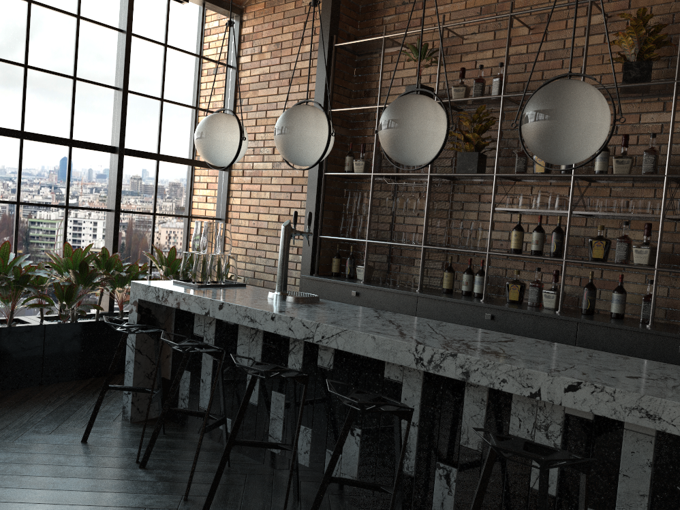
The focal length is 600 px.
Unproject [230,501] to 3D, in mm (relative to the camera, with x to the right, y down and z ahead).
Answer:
(-523, 1181, 2893)

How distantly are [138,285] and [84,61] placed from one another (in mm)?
2394

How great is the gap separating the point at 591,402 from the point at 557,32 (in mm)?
3366

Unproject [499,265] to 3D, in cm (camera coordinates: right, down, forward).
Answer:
(125, 9, 475)

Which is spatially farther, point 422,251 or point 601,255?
point 422,251

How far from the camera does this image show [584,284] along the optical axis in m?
4.32

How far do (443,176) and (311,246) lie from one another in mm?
1438

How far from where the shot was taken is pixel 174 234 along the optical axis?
592 cm

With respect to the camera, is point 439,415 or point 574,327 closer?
point 439,415

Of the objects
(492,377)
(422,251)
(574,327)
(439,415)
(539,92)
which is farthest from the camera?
(422,251)

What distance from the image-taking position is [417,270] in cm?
524

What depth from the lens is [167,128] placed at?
5.75 m

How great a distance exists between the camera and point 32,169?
4.86m

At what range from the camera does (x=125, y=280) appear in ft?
16.5

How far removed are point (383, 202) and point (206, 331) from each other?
7.20 feet

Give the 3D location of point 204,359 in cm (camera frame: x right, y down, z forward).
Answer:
(-83, 64, 370)

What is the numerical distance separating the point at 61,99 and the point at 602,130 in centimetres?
432

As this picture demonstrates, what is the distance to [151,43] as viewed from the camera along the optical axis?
5549 millimetres

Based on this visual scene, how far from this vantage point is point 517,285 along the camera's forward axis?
173 inches

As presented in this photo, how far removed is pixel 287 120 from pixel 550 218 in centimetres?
227

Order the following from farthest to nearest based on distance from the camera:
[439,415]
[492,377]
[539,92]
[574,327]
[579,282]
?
[579,282]
[574,327]
[439,415]
[539,92]
[492,377]

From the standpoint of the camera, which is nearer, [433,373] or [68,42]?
[433,373]

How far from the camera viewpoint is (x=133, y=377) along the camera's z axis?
384cm
